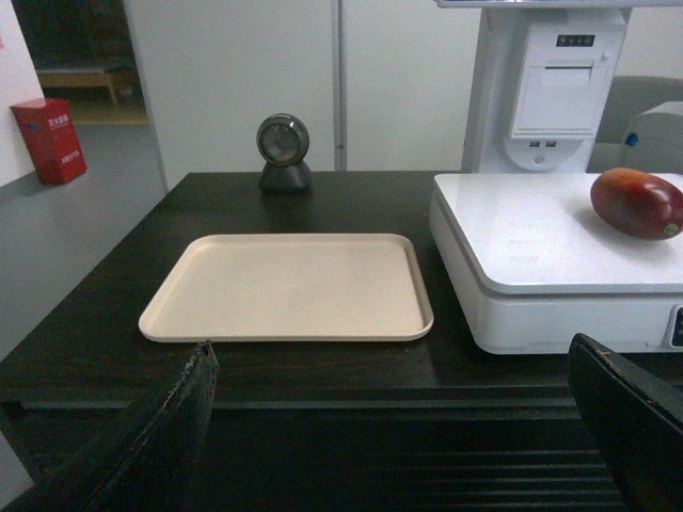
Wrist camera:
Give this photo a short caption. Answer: Fruit on a scale beside an empty tray
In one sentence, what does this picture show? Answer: It shows a robot gripper's view of a dark table holding an empty cream tray and a white scale with a reddish fruit on it.
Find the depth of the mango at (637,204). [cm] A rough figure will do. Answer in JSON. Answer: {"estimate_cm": 40}
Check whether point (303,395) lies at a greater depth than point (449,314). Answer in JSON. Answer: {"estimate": false}
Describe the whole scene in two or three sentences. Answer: An empty cream tray sits on a dark tabletop beside a white weighing scale with a dark red, mango-like fruit on its platform. A small round device on a dark stand is at the back of the table, and a red box is on the floor to the left. Two dark gripper fingers reach in from the bottom of the view.
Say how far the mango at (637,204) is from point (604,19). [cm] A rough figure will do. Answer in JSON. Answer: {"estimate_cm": 30}
